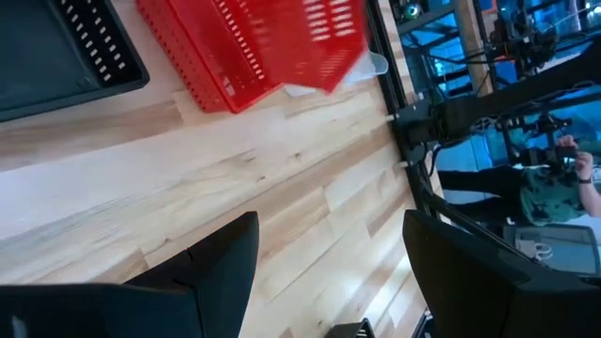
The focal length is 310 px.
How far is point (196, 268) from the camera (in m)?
0.07
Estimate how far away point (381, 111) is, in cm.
65.5
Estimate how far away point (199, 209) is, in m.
0.31
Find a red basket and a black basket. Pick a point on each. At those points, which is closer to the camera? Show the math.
Red basket: pixel (216, 34), depth ≈ 35.0 cm
Black basket: pixel (71, 64), depth ≈ 24.7 cm
Compare the depths: 24.7 < 35.0
Closer to the camera: black basket
